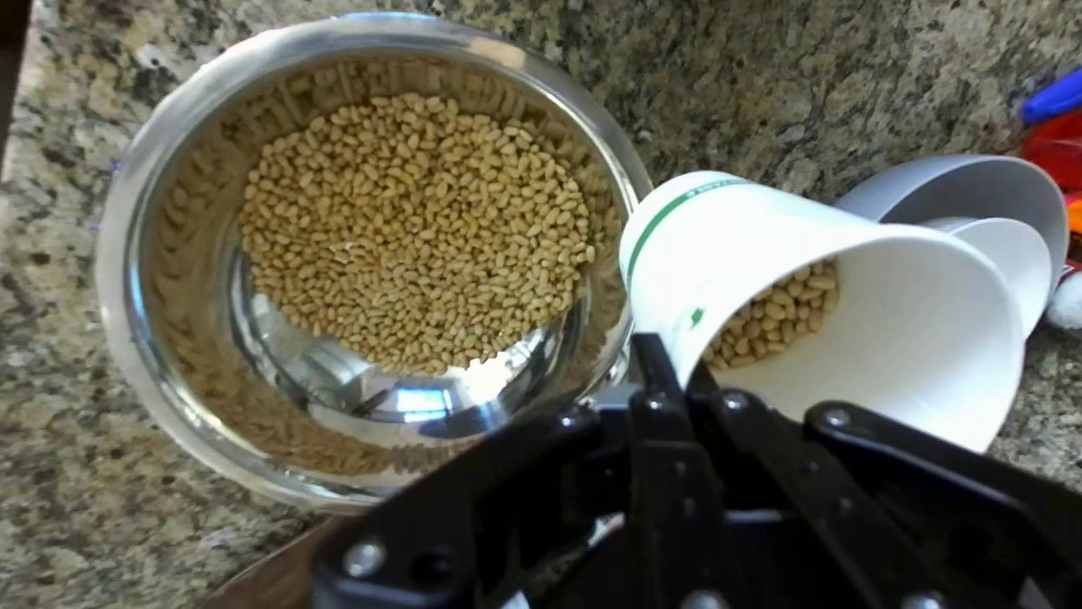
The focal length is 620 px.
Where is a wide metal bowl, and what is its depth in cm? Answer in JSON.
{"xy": [321, 430], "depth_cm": 30.7}
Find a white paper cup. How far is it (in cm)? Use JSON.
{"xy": [910, 353], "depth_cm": 18.6}
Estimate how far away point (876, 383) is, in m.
0.194
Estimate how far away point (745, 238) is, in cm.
15.4
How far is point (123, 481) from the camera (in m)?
0.365
